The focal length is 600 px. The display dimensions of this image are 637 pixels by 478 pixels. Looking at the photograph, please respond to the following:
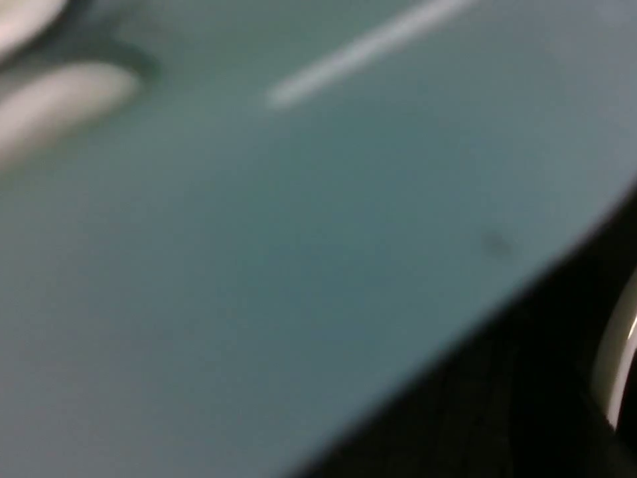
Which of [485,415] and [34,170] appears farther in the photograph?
[485,415]

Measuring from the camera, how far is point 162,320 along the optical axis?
0.347ft

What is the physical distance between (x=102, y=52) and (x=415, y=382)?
0.085 m

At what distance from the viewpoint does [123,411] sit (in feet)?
0.342

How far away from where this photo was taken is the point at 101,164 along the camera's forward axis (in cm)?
10.2

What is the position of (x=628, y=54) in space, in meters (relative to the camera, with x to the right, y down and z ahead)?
(0.072, -0.043, 0.136)

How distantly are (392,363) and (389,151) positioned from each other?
4.3 centimetres

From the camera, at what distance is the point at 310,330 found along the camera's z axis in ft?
0.377

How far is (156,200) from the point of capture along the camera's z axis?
0.105m

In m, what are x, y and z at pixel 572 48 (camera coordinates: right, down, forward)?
(0.056, -0.042, 0.131)

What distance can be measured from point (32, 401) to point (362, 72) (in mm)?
82

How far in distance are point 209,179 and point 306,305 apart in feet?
0.096

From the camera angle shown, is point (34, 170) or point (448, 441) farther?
point (448, 441)

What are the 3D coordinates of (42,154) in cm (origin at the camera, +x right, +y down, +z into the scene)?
(-4.4, -1.3, 9.9)

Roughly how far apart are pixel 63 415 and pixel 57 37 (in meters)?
0.061

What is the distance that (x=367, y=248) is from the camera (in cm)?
11.8

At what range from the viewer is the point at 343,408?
0.388ft

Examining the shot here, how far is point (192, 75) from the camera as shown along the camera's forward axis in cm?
10.6

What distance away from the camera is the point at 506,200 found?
128mm

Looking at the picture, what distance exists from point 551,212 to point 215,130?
2.98 inches
